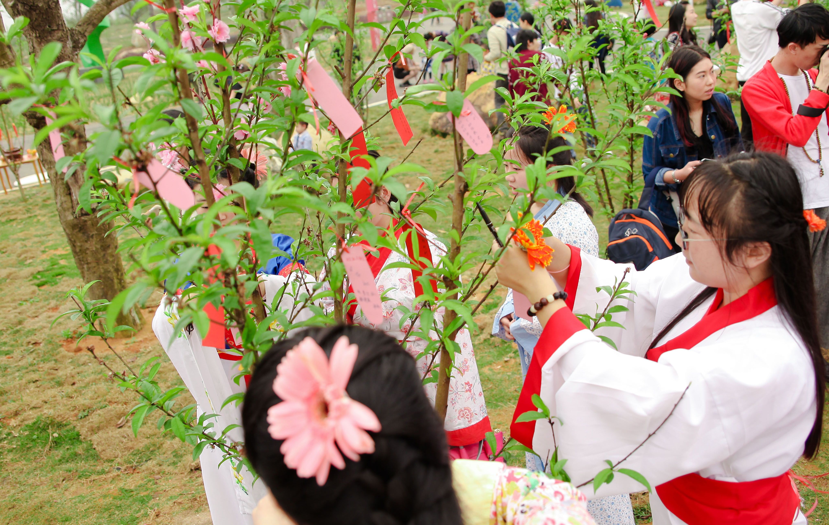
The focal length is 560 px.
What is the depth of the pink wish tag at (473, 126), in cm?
113.1
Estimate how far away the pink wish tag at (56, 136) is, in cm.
108.5
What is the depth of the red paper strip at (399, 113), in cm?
144.6
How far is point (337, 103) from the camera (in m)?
1.142
